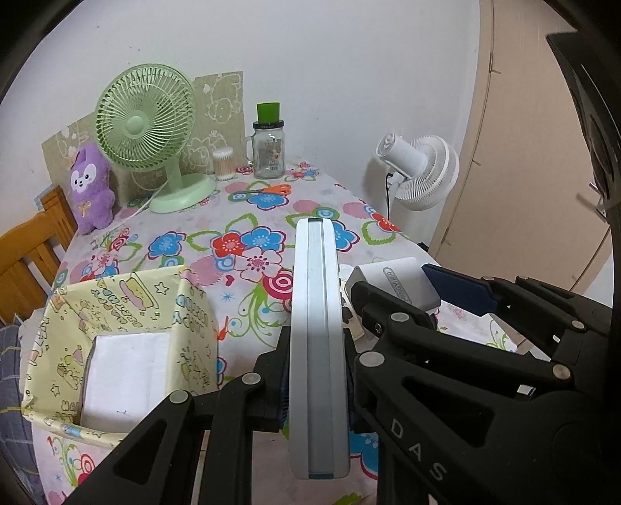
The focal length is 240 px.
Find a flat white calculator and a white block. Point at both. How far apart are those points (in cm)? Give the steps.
Flat white calculator: pixel (318, 350), depth ≈ 8.5 cm
White block: pixel (124, 373), depth ≈ 18.7 cm
Gap in the image plane ≈ 22.9 cm
Depth gap = 18.7 − 8.5 = 10.2 cm
Total distance = √(gap in the image plane² + depth gap²) = √(22.9² + 10.2²) = 25.1 cm
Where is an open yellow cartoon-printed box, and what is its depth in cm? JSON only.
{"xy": [186, 307], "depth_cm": 16.5}
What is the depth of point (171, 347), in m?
0.133
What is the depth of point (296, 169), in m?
0.585
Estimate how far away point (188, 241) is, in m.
0.363
